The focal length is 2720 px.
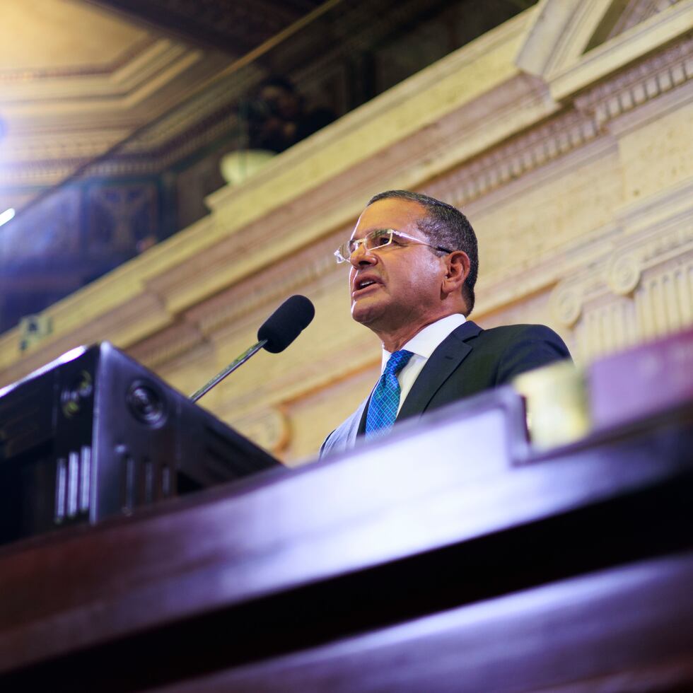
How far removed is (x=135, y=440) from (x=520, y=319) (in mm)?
7597

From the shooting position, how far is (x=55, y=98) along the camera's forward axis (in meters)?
18.0

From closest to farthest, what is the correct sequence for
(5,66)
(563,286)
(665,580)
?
(665,580) → (563,286) → (5,66)

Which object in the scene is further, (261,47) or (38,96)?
(38,96)

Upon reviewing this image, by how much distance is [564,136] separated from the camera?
10.4 metres

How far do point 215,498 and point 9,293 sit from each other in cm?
1360

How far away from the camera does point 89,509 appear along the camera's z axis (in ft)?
8.66

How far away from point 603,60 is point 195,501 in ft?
26.1

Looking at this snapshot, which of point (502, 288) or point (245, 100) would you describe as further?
point (245, 100)

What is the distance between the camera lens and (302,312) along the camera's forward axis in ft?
17.3

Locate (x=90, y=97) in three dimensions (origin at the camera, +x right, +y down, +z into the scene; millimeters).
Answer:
(-1698, -1647, 18000)

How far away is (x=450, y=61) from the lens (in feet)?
36.6

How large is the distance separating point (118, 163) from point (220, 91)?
81.7 inches

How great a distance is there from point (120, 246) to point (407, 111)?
4.65m

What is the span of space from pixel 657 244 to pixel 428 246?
3257mm

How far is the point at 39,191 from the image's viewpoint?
1752 centimetres

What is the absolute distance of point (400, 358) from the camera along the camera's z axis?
219 inches

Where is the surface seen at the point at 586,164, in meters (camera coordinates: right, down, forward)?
(0.90, -0.69, 10.24)

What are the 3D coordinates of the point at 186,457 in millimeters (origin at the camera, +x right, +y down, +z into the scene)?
(-171, 118, 2908)

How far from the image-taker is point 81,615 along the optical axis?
206 centimetres

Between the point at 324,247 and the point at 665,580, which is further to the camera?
the point at 324,247

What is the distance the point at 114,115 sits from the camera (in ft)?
59.1

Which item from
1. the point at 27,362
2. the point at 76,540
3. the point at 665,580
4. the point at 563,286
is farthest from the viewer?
the point at 27,362
